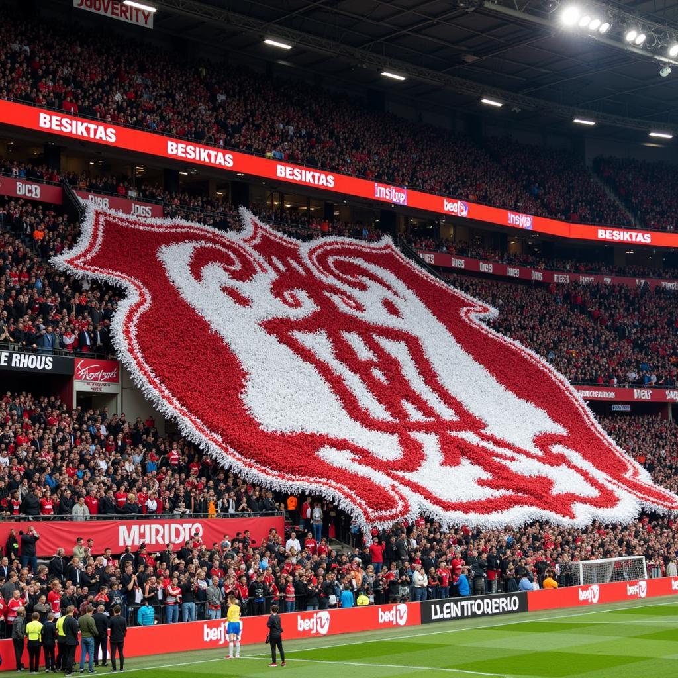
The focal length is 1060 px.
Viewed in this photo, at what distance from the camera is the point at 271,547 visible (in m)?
30.0

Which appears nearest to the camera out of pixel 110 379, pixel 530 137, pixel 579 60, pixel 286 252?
pixel 110 379

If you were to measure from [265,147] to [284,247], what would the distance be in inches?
233

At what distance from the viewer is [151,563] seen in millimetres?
27016

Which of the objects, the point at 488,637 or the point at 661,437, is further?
the point at 661,437

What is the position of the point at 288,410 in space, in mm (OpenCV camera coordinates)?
(-1787, 2534, 37406)

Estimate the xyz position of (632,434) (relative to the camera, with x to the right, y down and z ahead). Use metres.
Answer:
(15.40, 4.98, 55.59)

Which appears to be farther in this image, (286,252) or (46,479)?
(286,252)

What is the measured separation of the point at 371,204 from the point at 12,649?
128 ft

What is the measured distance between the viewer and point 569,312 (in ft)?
204

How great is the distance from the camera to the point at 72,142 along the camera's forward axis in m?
45.1

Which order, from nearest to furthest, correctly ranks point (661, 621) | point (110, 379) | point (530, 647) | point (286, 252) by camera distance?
point (530, 647) → point (661, 621) → point (110, 379) → point (286, 252)

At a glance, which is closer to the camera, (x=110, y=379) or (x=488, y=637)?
(x=488, y=637)

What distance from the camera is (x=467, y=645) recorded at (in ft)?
84.1

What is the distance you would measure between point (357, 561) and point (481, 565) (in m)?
5.05

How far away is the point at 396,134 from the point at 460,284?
9.76 meters

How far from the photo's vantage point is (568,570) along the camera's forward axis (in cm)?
3612

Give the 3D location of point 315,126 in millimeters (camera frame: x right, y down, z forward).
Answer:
(-1252, -11308, 56500)

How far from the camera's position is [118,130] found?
146 ft

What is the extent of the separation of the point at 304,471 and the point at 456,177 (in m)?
32.1

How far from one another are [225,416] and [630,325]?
114 ft

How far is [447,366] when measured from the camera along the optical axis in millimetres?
46438

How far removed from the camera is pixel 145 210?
46.7 m
